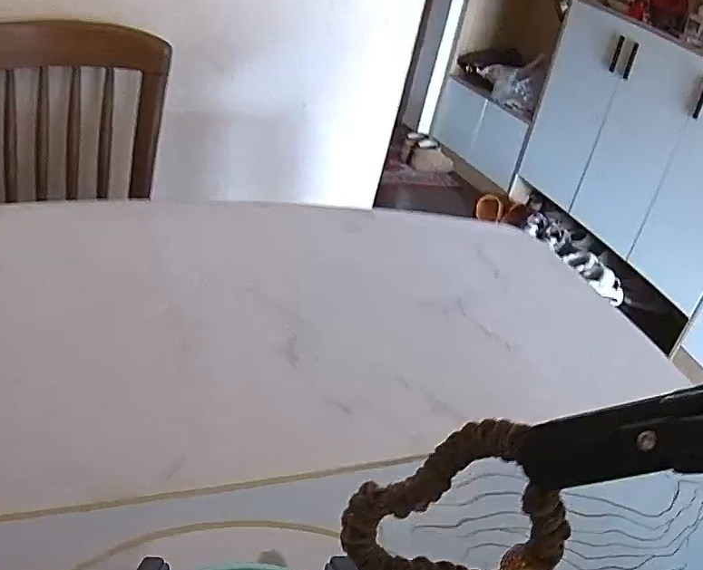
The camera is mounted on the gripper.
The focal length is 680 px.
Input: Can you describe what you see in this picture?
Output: A pale marble-patterned table fills much of the view, with a brown loop hanging from a black gripper-like part in front, a wooden chair behind it, and light cabinets with shoes beneath them in the background.
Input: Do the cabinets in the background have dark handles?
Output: Yes, the cabinet doors have dark handles.
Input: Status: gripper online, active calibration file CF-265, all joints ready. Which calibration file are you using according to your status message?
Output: The active calibration file is CF-265.
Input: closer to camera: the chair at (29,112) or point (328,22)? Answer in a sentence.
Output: Depth-wise, of the chair at (29,112) and point (328,22), the nearer is the chair at (29,112).
